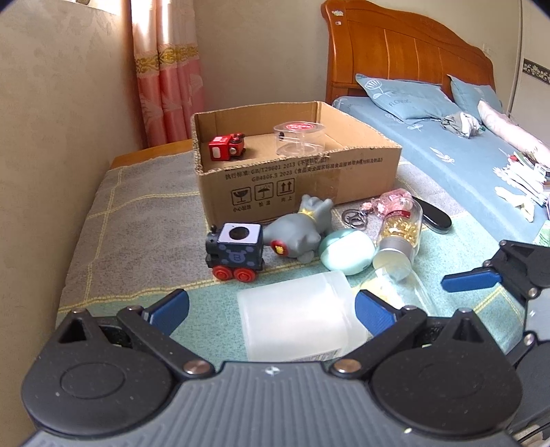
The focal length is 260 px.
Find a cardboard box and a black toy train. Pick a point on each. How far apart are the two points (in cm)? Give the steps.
Cardboard box: at (260, 186), depth ≈ 26.0 cm
Black toy train: at (233, 247), depth ≈ 20.8 cm
Gap in the image plane ≈ 6.2 cm
Depth gap = 26.0 - 20.8 = 5.2 cm
Straight-line distance = √(gap in the image plane² + depth gap²) = √(6.2² + 5.2²) = 8.1 cm
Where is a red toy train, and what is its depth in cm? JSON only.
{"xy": [226, 146], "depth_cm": 36.4}
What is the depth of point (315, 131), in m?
0.37
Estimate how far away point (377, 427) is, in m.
0.04
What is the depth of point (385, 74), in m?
1.19
